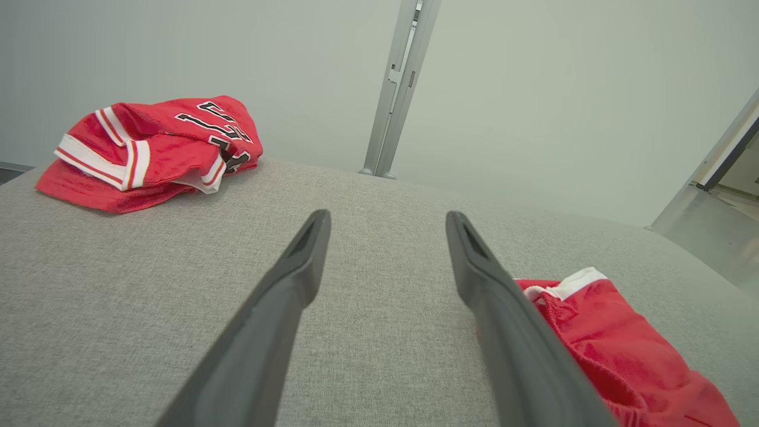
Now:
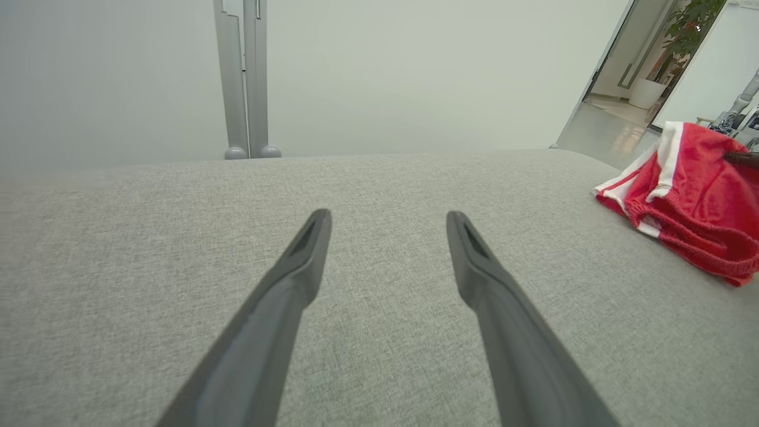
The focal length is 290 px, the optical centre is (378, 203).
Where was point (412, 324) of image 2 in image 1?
hidden
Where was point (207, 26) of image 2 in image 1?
[376, 87]
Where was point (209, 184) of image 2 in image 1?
[377, 188]
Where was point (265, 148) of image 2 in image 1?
[387, 174]
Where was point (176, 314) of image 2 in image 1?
[374, 241]
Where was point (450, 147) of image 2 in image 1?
[537, 206]
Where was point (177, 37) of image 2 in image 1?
[355, 91]
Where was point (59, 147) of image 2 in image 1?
[263, 145]
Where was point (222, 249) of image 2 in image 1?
[390, 221]
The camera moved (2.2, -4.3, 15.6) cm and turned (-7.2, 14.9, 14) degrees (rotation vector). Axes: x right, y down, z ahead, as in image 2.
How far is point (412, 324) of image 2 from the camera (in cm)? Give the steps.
Same point in image 1: hidden, so can't triangulate
Depth ≈ 15.8 cm
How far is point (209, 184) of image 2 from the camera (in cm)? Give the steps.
Same point in image 1: (377, 188)
Lens distortion: small
With the camera's turn undone = (377, 188) rotated by (7.2, -14.9, -14) degrees = (291, 160)
Parallax in x = 291 − 209 = 82 px
Pixels from centre = 291 − 378 = -87 px
Depth = (focal length × move right − pixels from centre × move ahead) / parallax = (290 × 2.2 − (-87) × 15.6) / 82 = (638 − (-1357.2)) / 82 = 1995.2 / 82 = 24.3 cm
